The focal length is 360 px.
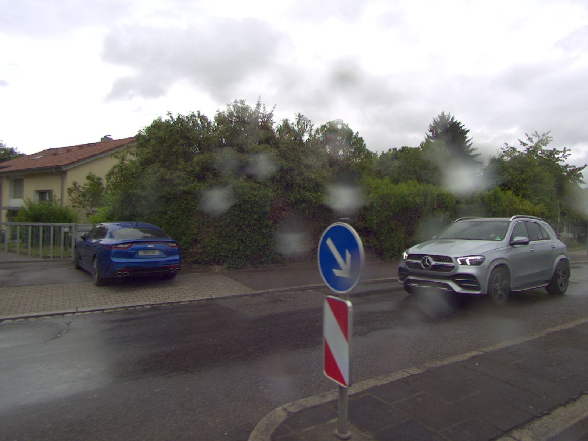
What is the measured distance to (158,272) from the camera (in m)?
8.08

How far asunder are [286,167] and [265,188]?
3.94 feet

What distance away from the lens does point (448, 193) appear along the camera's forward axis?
54.2ft

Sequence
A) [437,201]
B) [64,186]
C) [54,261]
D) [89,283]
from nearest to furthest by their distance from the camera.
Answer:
1. [89,283]
2. [54,261]
3. [437,201]
4. [64,186]

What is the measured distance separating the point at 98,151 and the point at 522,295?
85.9 feet

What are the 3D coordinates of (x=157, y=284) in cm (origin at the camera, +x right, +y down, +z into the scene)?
(-306, 138, 804)

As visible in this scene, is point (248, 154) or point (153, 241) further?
point (248, 154)

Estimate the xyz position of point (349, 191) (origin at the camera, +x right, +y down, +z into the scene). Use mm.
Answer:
(1993, -1015, 13240)

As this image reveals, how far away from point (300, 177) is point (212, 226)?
3242mm

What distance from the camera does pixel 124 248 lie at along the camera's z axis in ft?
25.3

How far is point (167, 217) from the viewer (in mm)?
11048

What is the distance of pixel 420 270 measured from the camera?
7.78 meters

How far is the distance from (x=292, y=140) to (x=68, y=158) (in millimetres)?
17601

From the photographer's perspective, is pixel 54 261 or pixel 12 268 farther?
pixel 54 261

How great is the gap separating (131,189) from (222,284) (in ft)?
17.1

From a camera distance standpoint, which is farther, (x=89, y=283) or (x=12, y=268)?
(x=12, y=268)

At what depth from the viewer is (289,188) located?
11660 millimetres

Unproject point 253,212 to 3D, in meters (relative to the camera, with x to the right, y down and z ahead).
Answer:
(-1.23, -0.23, 10.78)

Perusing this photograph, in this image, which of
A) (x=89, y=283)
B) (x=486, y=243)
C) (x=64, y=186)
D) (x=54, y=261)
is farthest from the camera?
(x=64, y=186)

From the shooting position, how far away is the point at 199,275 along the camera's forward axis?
30.4ft

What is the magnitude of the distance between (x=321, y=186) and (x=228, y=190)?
138 inches

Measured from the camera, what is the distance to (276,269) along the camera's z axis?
11.2 meters

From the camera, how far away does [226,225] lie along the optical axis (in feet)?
34.5
